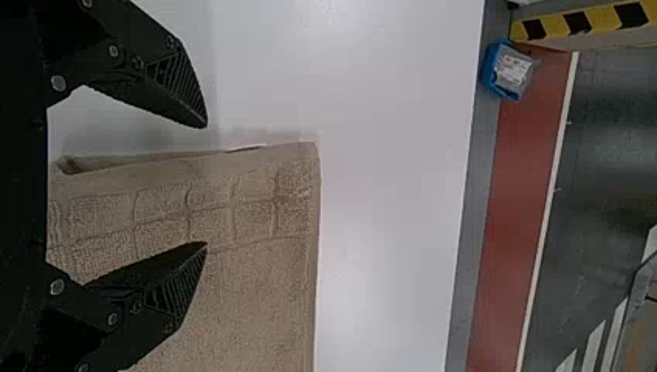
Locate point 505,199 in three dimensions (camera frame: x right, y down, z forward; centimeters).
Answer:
(115.8, 9.5, 218.1)

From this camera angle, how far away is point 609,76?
2.82 m

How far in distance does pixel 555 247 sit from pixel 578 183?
23.41 inches

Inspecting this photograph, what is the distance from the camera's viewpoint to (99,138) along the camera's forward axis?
188 millimetres

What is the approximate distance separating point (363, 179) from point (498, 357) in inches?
119.68

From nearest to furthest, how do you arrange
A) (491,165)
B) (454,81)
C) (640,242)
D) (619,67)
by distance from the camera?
(454,81) → (491,165) → (619,67) → (640,242)

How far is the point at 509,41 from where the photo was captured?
174.6 cm

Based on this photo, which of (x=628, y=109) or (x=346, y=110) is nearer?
(x=346, y=110)

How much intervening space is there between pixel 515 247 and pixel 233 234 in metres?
2.63

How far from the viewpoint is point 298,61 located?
0.795 feet

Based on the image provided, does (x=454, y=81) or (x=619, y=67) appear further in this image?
(x=619, y=67)

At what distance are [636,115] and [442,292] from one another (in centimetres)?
441.2

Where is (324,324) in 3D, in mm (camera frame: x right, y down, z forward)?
(-4, 131, 312)

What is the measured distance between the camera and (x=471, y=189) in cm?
191.1

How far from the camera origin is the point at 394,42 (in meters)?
0.29

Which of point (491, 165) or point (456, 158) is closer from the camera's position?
point (456, 158)

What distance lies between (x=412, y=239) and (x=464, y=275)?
76.05 inches

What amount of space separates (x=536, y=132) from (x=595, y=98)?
1003 mm

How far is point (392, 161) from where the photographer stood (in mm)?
314

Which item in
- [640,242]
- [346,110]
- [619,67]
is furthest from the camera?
[640,242]

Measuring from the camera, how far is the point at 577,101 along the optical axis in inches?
99.52

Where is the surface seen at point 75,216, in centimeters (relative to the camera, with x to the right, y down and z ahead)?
(-14.0, 1.7, 18.4)

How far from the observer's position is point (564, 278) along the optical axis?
321.7 centimetres
